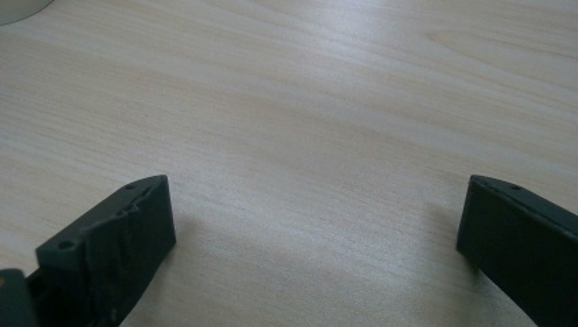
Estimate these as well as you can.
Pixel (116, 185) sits 0.111 meters from the camera.
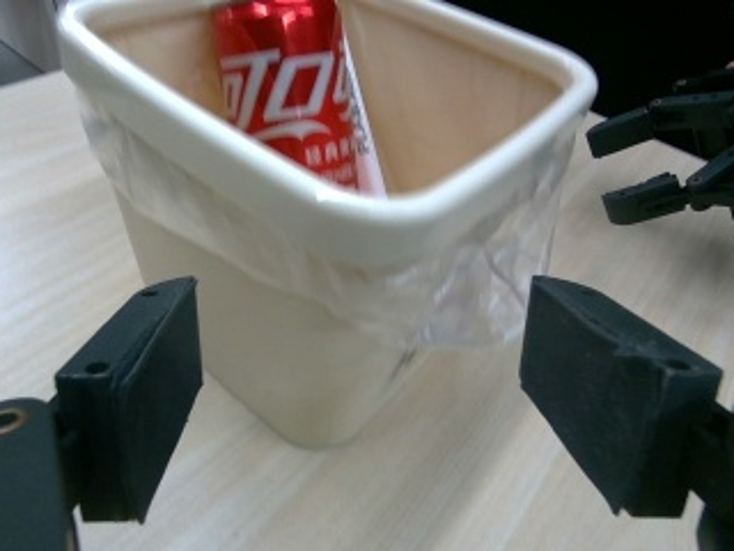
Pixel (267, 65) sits 0.196 meters from the camera.
